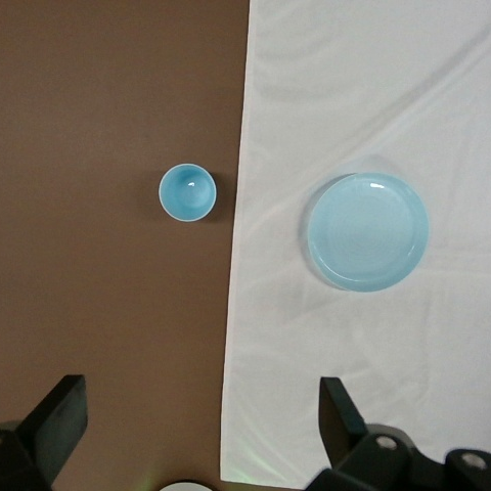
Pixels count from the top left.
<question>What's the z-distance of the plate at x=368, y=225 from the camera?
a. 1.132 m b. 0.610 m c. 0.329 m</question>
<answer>b</answer>
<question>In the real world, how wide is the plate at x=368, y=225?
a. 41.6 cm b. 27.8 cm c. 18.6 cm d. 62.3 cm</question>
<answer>c</answer>
